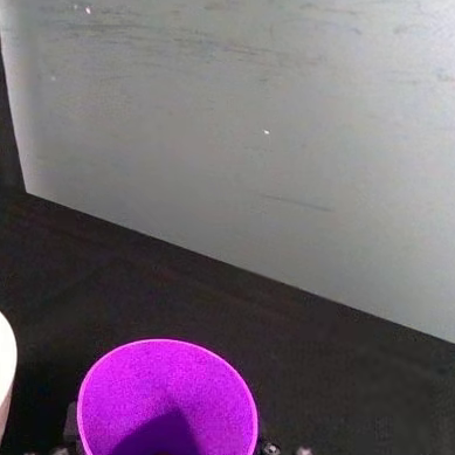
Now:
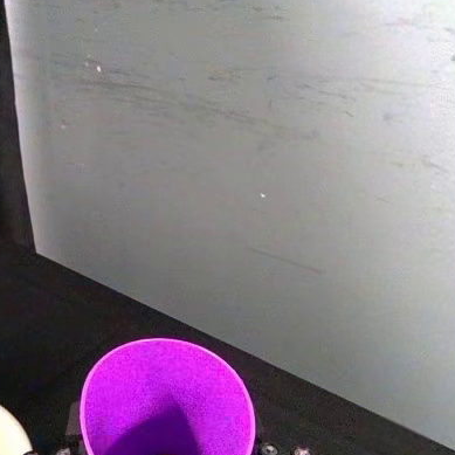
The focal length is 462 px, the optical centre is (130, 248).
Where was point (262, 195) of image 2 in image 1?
[265, 132]
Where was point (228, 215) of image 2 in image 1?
[230, 157]
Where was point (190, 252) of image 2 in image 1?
[190, 201]
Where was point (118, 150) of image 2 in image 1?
[112, 98]
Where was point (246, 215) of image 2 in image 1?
[248, 156]
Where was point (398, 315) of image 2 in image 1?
[414, 250]
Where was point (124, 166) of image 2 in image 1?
[118, 115]
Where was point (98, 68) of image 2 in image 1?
[88, 9]
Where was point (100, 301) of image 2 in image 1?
[95, 232]
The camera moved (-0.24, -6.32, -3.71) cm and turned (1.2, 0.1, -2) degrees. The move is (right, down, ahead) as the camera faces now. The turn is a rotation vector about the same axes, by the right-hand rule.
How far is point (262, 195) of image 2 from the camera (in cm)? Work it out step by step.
Match in image 1: (265, 132)
Lens distortion: small
Without the rotation = (265, 132) rotated by (-1.2, -0.1, 2) degrees = (267, 147)
Parallax in y = 147 - 195 = -48 px
Pixels from centre = 147 - 248 = -101 px
Depth = (focal length · move down - pixels from centre · move ahead) / parallax = (462 · (-6.32) - (-101) · (-3.71)) / (-48) = (-2919.84 - 374.71) / (-48) = -3294.55 / (-48) = 68.6 cm
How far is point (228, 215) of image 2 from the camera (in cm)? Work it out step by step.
Match in image 1: (230, 157)
Lens distortion: small
Without the rotation = (230, 157) rotated by (-1.2, -0.1, 2) degrees = (232, 171)
Parallax in y = 171 - 215 = -44 px
Pixels from centre = 171 - 248 = -77 px
Depth = (focal length · move down - pixels from centre · move ahead) / parallax = (462 · (-6.32) - (-77) · (-3.71)) / (-44) = (-2919.84 - 285.67) / (-44) = -3205.51 / (-44) = 72.9 cm
